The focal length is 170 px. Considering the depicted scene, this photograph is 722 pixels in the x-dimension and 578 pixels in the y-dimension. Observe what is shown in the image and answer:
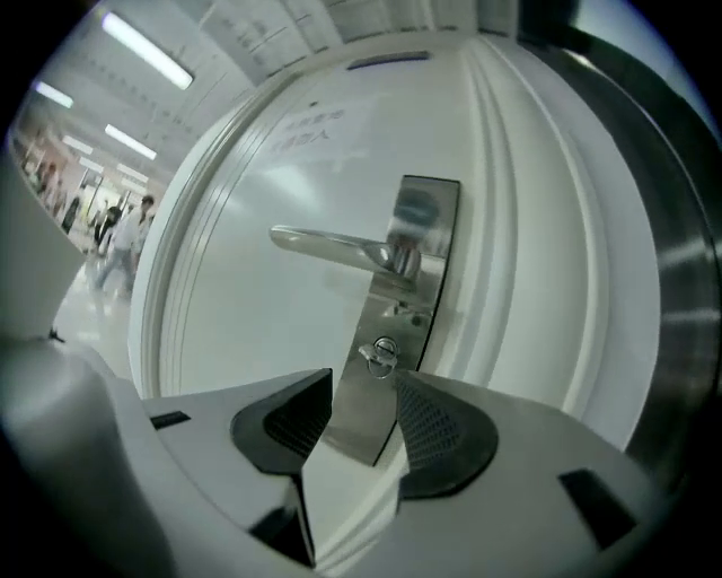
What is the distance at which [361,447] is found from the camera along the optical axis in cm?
14.1

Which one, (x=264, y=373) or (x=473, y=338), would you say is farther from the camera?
(x=264, y=373)

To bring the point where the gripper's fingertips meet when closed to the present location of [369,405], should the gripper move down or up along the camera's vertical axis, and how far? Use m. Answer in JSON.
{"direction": "down", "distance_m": 0.064}

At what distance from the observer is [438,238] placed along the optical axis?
0.162 meters

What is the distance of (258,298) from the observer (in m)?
0.235

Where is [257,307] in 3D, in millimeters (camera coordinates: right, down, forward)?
(-159, 29, 233)

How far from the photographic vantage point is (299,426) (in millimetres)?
69

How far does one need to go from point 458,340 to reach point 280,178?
0.378 metres

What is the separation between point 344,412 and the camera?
156 mm

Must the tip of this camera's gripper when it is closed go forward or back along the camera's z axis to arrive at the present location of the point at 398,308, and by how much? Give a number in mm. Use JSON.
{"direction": "forward", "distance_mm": 53}

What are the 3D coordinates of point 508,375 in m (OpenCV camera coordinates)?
(0.107, 0.064, 0.094)

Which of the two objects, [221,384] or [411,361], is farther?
[221,384]

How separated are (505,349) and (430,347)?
64mm

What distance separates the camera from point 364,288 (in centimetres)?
18.0

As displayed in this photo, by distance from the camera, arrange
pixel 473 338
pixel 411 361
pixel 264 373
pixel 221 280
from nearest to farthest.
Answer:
pixel 473 338 < pixel 411 361 < pixel 264 373 < pixel 221 280

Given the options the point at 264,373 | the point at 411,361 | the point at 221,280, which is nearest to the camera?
the point at 411,361

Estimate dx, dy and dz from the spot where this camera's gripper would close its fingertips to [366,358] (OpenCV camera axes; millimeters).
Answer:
(10, 16, 55)

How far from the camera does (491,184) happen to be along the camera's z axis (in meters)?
0.128

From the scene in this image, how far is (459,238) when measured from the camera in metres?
0.154

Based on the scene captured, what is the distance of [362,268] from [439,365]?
10.8 cm

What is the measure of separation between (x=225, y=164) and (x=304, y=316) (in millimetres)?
667

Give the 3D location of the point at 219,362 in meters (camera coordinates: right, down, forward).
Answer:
(-0.260, 0.135, 0.240)

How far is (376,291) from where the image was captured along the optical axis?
17.1 cm

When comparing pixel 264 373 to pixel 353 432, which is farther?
pixel 264 373

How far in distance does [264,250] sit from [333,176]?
15.9cm

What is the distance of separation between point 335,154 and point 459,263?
26.4 centimetres

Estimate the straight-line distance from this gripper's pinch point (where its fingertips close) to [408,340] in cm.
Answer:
6.5
